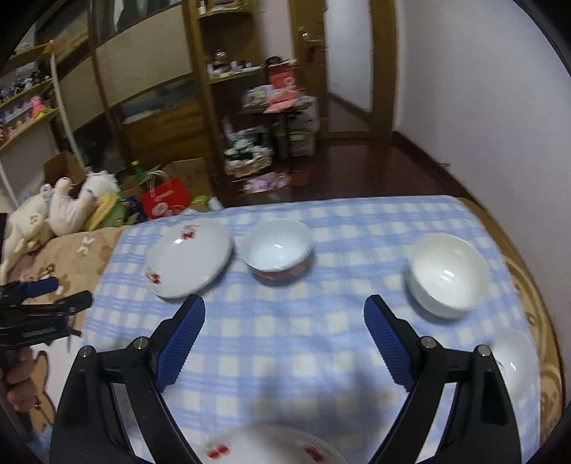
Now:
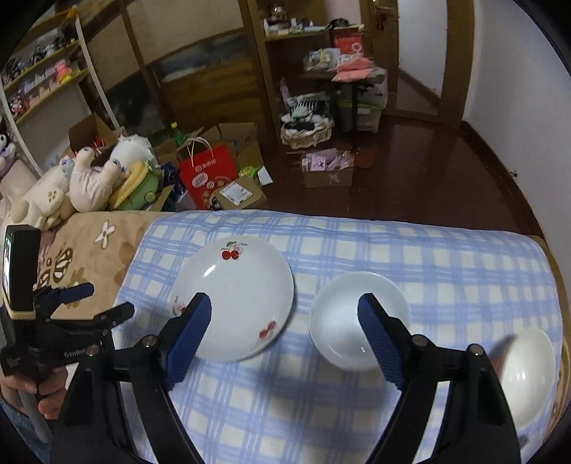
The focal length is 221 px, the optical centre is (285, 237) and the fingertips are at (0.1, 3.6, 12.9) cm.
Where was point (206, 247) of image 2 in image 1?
[170, 232]
